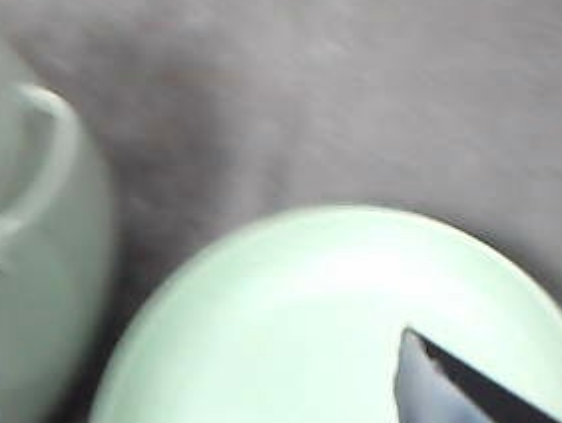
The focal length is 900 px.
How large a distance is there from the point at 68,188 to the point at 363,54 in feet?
0.65

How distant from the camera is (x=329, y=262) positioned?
395 millimetres

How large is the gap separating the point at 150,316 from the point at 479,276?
0.14m

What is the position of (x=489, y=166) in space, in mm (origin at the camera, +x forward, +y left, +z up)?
(411, -92, 20)

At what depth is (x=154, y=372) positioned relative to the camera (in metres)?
0.39

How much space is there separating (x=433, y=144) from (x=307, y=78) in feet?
0.27

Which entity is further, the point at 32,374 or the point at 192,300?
the point at 192,300

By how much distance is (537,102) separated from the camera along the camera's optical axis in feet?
1.38

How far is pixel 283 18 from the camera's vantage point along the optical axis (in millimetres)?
500

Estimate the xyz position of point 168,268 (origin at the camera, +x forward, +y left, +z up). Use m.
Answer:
(0.438, 0.055, -0.028)

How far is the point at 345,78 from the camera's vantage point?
1.522 feet

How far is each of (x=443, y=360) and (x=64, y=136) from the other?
0.24 m

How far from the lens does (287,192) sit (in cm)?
43.9

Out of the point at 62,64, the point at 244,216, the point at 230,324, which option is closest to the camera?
the point at 230,324

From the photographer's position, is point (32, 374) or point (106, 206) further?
point (106, 206)

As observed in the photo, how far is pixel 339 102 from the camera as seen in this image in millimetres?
456

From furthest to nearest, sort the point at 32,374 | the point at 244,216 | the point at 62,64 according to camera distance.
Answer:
the point at 62,64
the point at 244,216
the point at 32,374

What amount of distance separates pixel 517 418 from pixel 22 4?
54.2cm

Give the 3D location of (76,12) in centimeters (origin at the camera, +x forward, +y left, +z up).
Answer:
(56.2, 13.0, 12.7)

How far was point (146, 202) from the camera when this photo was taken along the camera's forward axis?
0.46 m

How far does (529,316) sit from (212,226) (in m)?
0.16

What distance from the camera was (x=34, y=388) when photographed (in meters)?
0.37
